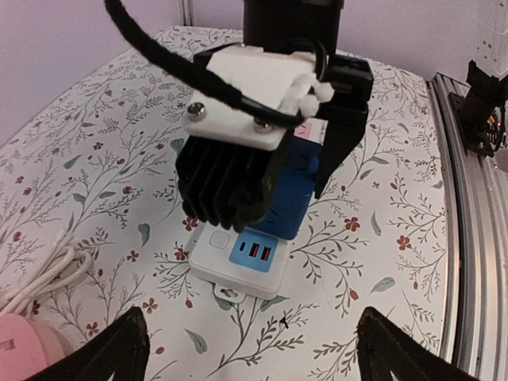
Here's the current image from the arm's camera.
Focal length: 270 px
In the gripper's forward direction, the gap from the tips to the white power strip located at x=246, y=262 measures 106 mm.
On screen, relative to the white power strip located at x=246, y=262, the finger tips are lower.
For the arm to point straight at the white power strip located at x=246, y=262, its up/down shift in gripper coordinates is 58 mm down.
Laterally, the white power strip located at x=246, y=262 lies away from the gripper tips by 5 mm to the left.
